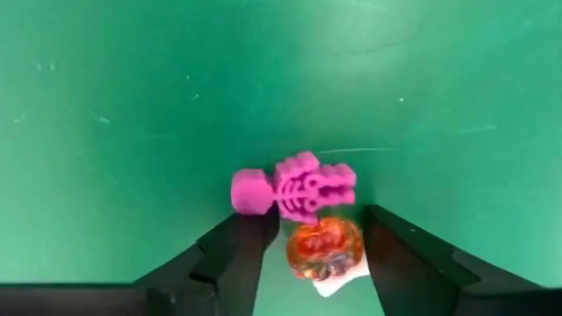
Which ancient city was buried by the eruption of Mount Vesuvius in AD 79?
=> Pompeii
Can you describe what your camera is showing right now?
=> Two black gripper fingers are on either side of a small glossy orange-red trinket with a white bit beneath it, next to a pink plastic skeleton, on a scuffed green surface.
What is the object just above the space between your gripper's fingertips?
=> It is a small pink plastic skeleton figure.
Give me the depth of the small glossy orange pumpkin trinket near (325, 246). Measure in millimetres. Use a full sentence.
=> Looking through the camera, the small glossy orange pumpkin trinket near (325, 246) is about 92 mm away.
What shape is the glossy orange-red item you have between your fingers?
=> It is roughly round.
